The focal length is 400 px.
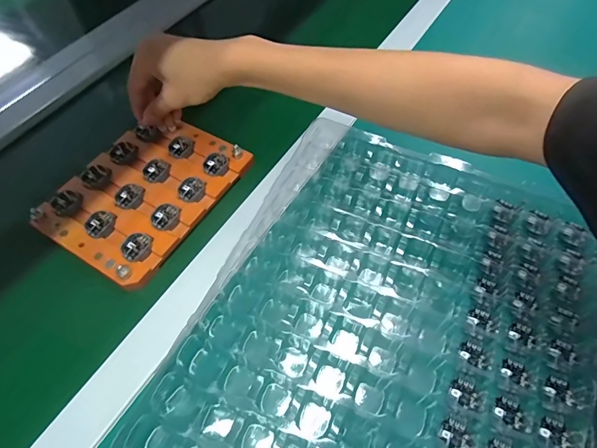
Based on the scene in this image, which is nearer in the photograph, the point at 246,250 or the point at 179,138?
the point at 246,250

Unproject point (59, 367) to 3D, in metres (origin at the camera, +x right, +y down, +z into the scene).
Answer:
(-0.241, 0.144, 0.404)

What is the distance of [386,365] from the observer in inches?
12.63

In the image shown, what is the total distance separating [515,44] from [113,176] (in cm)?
90.5

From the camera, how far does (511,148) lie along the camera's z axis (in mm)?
297

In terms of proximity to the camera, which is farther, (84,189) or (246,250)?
(84,189)

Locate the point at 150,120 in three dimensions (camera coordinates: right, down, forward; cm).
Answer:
(-16.1, -11.3, 43.6)

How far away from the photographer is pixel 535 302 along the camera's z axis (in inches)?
13.50

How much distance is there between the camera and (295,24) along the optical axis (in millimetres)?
1281

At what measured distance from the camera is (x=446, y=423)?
0.29 m

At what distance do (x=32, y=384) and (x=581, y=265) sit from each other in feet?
1.69

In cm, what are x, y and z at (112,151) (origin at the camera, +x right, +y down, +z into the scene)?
(-20.5, -8.0, 44.4)

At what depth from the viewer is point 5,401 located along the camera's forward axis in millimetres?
357

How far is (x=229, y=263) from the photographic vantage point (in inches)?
13.88

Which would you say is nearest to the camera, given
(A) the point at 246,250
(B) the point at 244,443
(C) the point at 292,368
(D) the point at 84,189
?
(B) the point at 244,443

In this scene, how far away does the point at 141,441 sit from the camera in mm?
287

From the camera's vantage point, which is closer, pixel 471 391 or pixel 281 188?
pixel 471 391

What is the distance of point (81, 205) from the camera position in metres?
0.41

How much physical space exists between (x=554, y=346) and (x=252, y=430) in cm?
24.6

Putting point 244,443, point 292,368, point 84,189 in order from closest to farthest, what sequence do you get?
1. point 244,443
2. point 292,368
3. point 84,189

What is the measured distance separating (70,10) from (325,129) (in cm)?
73.8

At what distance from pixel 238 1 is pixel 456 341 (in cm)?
113.1

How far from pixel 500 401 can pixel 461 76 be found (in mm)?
242
